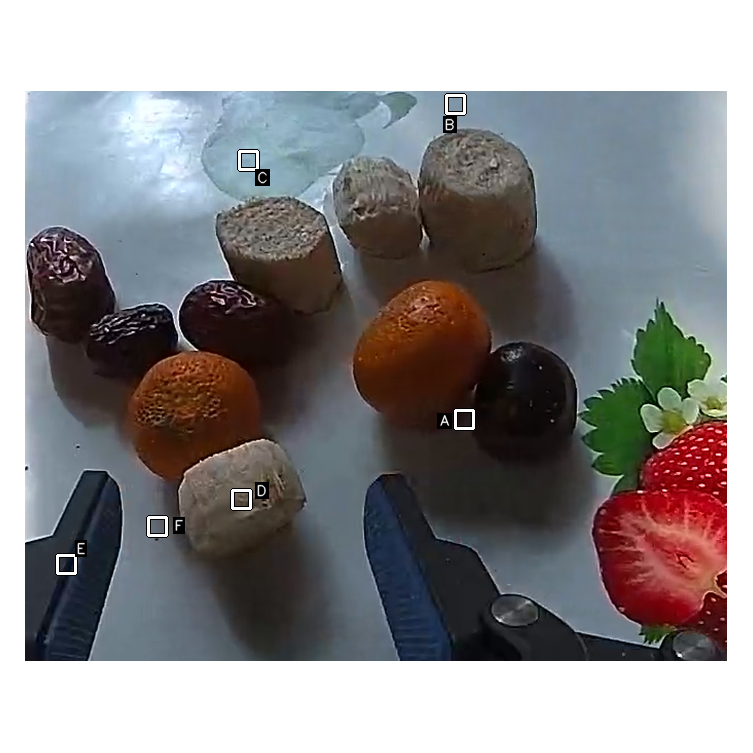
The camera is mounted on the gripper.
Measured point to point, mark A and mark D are 6.1 centimeters apart.
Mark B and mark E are 20.4 centimeters apart.
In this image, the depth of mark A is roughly 15.6 centimeters.
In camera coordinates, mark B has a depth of 22.1 centimeters.
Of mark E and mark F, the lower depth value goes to mark E.
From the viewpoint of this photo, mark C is 21.5 centimeters away.
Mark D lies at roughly 12.3 centimeters from the camera.
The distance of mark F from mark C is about 13.5 centimeters.
